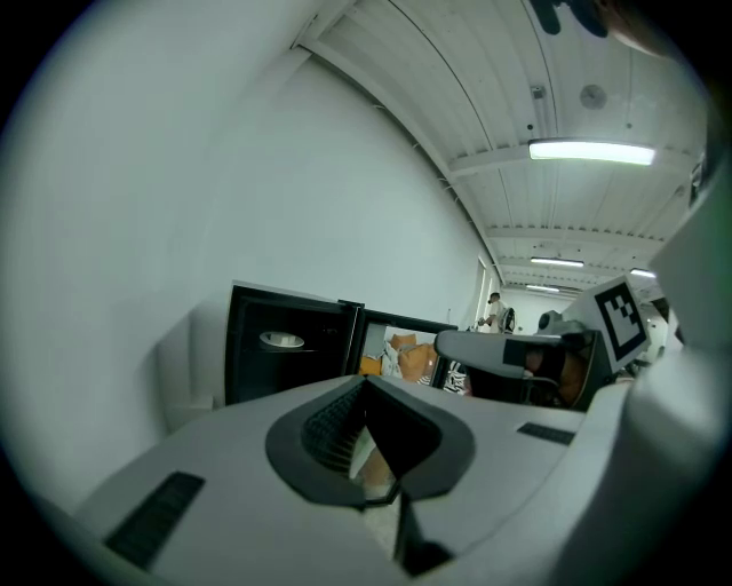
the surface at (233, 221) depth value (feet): 2.3
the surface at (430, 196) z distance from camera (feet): 5.7
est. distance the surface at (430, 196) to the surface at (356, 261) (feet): 4.2
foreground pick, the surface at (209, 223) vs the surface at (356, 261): surface at (209, 223)
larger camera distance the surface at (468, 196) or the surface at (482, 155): surface at (468, 196)
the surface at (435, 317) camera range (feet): 6.7
